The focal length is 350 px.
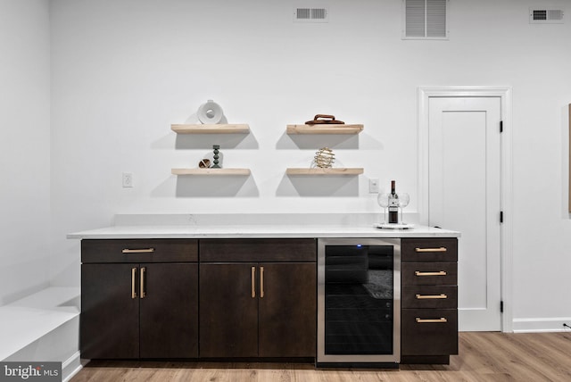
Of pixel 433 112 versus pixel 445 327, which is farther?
pixel 433 112

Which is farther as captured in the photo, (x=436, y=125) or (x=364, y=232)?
(x=436, y=125)

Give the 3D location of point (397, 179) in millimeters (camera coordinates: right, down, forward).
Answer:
(943, -94, 2943)

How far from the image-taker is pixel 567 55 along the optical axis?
2.99 m

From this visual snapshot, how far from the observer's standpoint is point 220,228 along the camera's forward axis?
2.66 meters

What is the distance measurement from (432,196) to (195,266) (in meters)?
1.98

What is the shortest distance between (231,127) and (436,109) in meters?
1.72

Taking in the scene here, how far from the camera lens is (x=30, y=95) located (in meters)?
2.71

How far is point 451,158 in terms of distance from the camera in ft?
9.65

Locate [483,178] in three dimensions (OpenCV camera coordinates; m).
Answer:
(1.66, -0.11, 2.94)

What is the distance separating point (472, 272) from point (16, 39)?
4.01 metres

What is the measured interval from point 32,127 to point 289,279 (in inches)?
91.3

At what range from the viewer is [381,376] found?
87.4 inches

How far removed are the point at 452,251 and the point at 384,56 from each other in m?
1.69

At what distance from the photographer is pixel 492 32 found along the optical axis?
2.97 meters

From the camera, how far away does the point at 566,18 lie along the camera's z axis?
2.99 meters

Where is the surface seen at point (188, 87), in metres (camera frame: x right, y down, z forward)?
(-0.81, -0.87, 2.93)

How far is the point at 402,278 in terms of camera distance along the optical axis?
2.29 meters

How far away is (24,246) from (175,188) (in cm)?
118

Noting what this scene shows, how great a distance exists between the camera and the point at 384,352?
2.29m

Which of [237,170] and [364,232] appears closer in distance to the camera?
[364,232]
